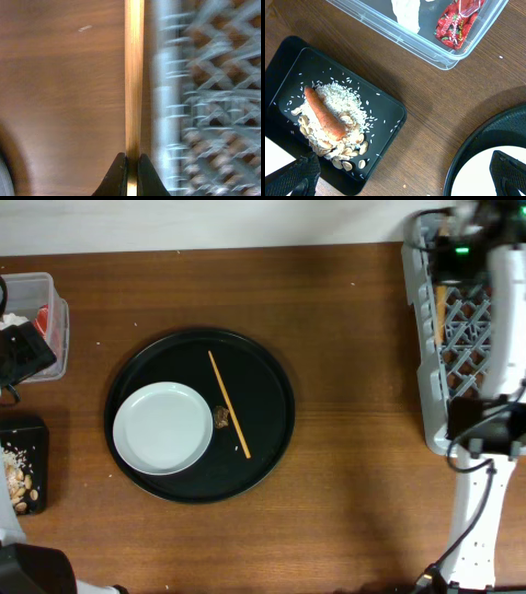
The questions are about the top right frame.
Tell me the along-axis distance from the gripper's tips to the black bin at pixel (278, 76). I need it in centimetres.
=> 26.9 centimeters
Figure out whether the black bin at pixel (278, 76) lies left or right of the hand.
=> Left
